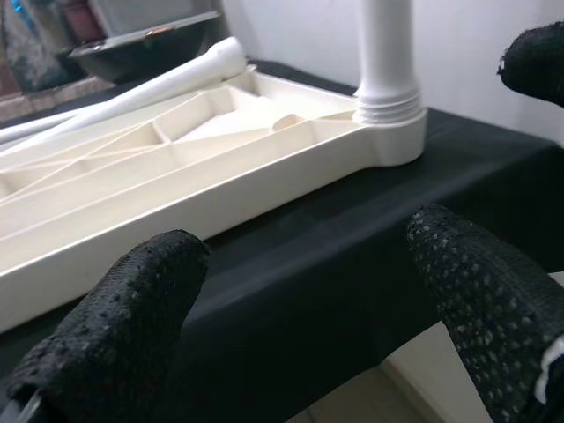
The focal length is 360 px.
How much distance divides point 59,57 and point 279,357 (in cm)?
109.8

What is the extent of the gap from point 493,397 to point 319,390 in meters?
0.17

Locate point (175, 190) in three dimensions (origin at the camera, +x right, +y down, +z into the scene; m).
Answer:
(-0.081, -0.015, 0.265)

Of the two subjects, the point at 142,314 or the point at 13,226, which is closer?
the point at 142,314

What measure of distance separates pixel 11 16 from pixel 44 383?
1185 mm

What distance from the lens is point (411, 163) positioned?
0.912 feet

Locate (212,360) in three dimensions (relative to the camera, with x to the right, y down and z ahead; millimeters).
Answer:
(-38, 80, 190)

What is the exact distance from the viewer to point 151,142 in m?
0.39

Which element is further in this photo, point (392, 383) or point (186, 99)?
point (392, 383)

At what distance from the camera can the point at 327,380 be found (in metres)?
0.22

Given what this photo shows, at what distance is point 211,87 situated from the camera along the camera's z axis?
0.46 m

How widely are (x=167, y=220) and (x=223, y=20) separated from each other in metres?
0.77

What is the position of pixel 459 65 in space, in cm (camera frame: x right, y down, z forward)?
(17.8, -14.8, 36.1)

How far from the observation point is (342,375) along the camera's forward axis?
228mm

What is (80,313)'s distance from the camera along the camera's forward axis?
0.204 ft

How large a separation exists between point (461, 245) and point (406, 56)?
19.4cm

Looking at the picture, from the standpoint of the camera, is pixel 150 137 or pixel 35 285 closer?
pixel 35 285

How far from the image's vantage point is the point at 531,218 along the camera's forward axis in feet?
0.87

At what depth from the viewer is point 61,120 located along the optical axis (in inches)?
20.76

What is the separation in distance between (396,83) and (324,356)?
0.18 metres

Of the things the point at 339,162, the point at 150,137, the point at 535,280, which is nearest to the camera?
the point at 535,280

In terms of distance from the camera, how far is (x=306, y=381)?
21.7 cm

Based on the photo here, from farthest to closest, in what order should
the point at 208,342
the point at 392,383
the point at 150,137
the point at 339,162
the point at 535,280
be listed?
1. the point at 392,383
2. the point at 150,137
3. the point at 339,162
4. the point at 208,342
5. the point at 535,280
